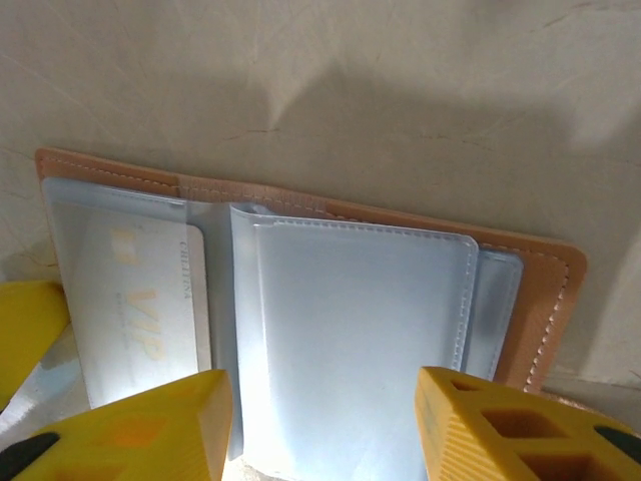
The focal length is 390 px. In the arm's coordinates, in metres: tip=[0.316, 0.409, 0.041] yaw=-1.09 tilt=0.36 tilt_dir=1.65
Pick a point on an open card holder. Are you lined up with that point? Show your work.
Open card holder: pixel (351, 291)
Where the gripper would land: (337, 358)
Error right in the image ≈ 0.004 m
Error up in the image ≈ 0.021 m
Image right, in the arm's axes = (cos(yaw), sin(yaw)) = (cos(-1.09), sin(-1.09)) = (0.462, -0.887)
Image up, in the arm's axes = (-sin(yaw), cos(yaw)) = (0.887, 0.462)
Move = error right * image right + error up * image up = 0.004 * (0.462, -0.887) + 0.021 * (0.887, 0.462) = (0.020, 0.006) m
Goal = tip + move = (0.316, 0.409) + (0.020, 0.006) = (0.336, 0.415) m
Distance to move = sqrt(0.020^2 + 0.006^2) = 0.021 m
Lined up (within 0.02 m)? 0.021 >= 0.02, so no
